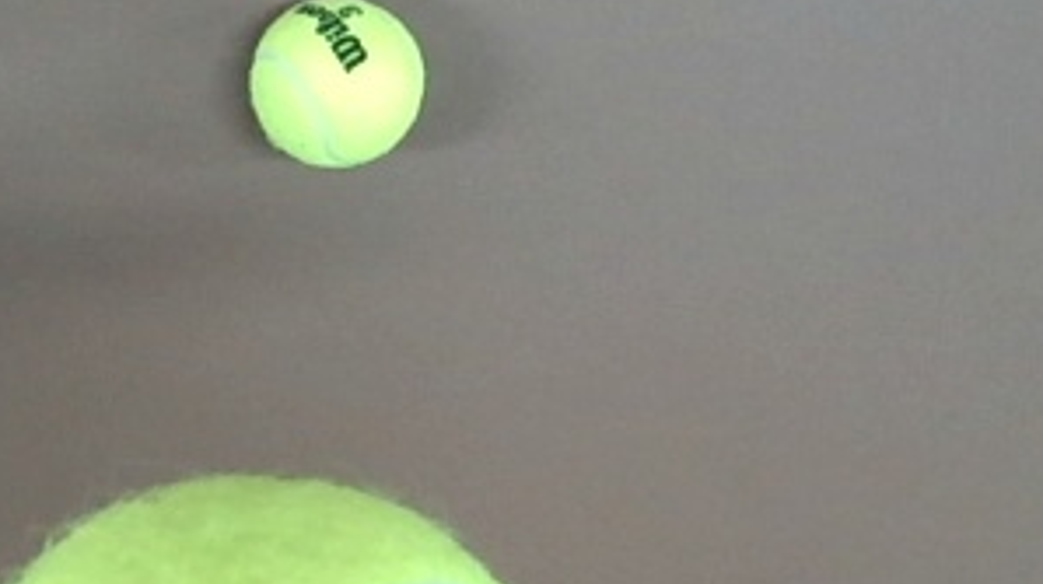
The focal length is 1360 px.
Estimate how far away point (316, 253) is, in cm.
59.4
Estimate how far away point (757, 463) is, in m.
0.623
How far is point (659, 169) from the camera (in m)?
0.581
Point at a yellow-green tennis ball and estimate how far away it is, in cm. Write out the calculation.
Location: (334, 64)
Opposite edges: (250, 80), (421, 80)
Size in pixels = 421 - 250 = 171 px
Physical size: about 6.7 cm
Depth = focal length * physical size / size in pixels = 1360 * 6.7 / 171 = 53.3 cm
